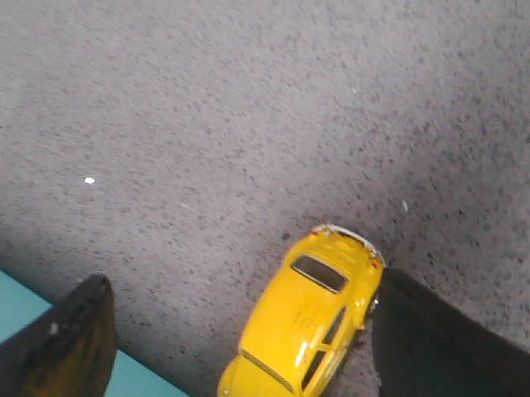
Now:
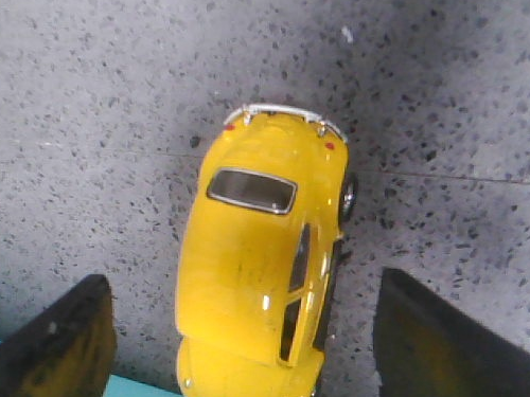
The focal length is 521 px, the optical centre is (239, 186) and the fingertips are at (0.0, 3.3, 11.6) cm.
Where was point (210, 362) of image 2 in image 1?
[250, 377]
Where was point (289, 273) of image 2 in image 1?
[326, 331]
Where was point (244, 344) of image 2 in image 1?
[281, 367]
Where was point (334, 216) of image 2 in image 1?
[363, 310]
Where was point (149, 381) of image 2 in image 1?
[188, 393]
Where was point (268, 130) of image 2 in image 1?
[339, 243]
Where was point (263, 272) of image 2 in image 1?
[311, 322]
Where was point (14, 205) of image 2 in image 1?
[142, 237]
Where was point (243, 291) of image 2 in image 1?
[294, 331]
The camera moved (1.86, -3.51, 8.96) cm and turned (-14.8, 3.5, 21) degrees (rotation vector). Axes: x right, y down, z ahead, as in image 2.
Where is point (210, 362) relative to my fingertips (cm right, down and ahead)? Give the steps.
Same point in image 1: (250, 377)
Lens distortion: small
Without the rotation = (250, 377) rotated by (14.8, -3.5, -21) degrees = (259, 227)
Disparity in y = 227 − 362 = -135 px
Pixels from centre = 227 − 186 = 41 px
Depth = (focal length × move down − pixels from centre × move ahead) ÷ disparity = (521 × (-3.51) − 41 × 8.96) ÷ (-135) = (-1828.71 − 367.36) ÷ (-135) = -2196.07 ÷ (-135) = 16.3 cm
Right of the camera = (x − centre x) × depth ÷ focal length = (210 − 239) × 16.3 ÷ 521 = -0.9 cm
Down from the camera = (y − centre y) × depth ÷ focal length = (362 − 186) × 16.3 ÷ 521 = 5.5 cm
From the fingertips = (right, down, depth) − fingertips = (-0.9, 5.5, 16.3) − (0.0, 3.3, 11.6) = (-0.9, 2.2, 4.7) cm
Would the fingertips close on that exact spot? no
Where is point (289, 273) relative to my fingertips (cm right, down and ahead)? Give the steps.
Same point in image 1: (326, 331)
Lens distortion: small
Without the rotation = (326, 331) rotated by (14.8, -3.5, -21) degrees = (312, 162)
Disparity in y = 162 − 273 = -111 px
Pixels from centre = 162 − 186 = -24 px
Depth = (focal length × move down − pixels from centre × move ahead) ÷ disparity = (521 × (-3.51) − (-24) × 8.96) ÷ (-111) = (-1828.71 − (-215.04)) ÷ (-111) = -1613.67 ÷ (-111) = 14.5 cm
Right of the camera = (x − centre x) × depth ÷ focal length = (289 − 239) × 14.5 ÷ 521 = 1.4 cm
Down from the camera = (y − centre y) × depth ÷ focal length = (273 − 186) × 14.5 ÷ 521 = 2.4 cm
From the fingertips = (right, down, depth) − fingertips = (1.4, 2.4, 14.5) − (0.0, 3.3, 11.6) = (1.4, -0.9, 2.9) cm
Would the fingertips close on that exact spot? no
